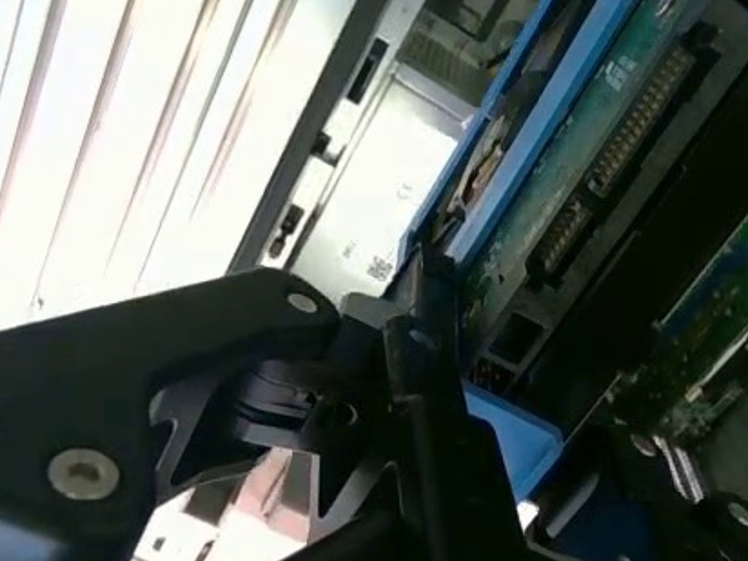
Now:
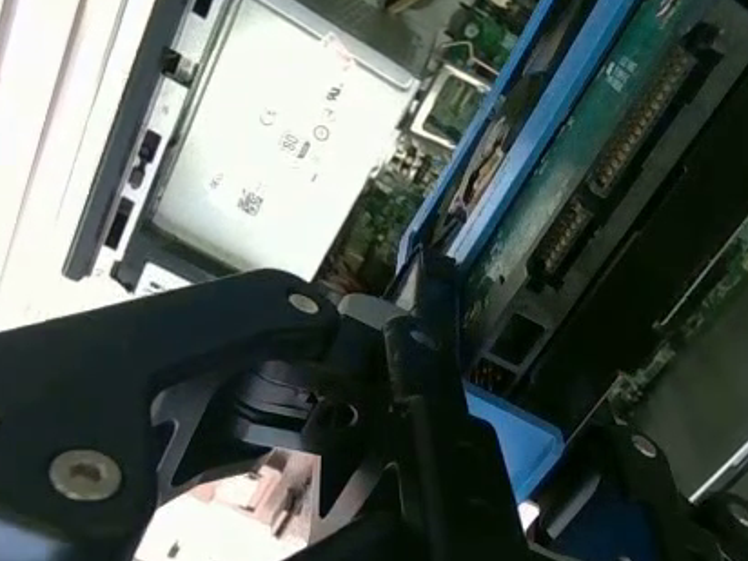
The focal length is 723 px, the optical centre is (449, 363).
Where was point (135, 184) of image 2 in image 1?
[274, 253]
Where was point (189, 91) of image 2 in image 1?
[334, 169]
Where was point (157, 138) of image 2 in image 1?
[300, 212]
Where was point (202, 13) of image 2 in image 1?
[355, 100]
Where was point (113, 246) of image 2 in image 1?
hidden
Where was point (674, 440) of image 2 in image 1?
out of view
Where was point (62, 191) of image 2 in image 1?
[155, 235]
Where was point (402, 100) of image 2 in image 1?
hidden
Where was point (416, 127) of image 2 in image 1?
hidden
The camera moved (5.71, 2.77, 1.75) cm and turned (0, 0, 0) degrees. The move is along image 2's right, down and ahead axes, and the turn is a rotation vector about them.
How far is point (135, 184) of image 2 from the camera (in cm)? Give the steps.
In image 1: (274, 253)
Lens distortion: small
Without the rotation = (274, 253) rotated by (0, 0, 0) degrees = (274, 253)
Disparity in x = 274 - 135 = 139 px
Pixels from centre = 274 - 449 = -175 px
Depth = (focal length * move right - pixels from centre * move ahead) / disparity = (723 * 5.71 - (-175) * 1.75) / 139 = (4128.33 - (-306.25)) / 139 = 4434.58 / 139 = 31.9 cm
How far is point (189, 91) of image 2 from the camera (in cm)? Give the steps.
In image 1: (334, 169)
Lens distortion: small
Without the rotation = (334, 169) rotated by (0, 0, 0) degrees = (334, 169)
Disparity in x = 334 - 189 = 145 px
Pixels from centre = 334 - 449 = -115 px
Depth = (focal length * move right - pixels from centre * move ahead) / disparity = (723 * 5.71 - (-115) * 1.75) / 145 = (4128.33 - (-201.25)) / 145 = 4329.58 / 145 = 29.9 cm
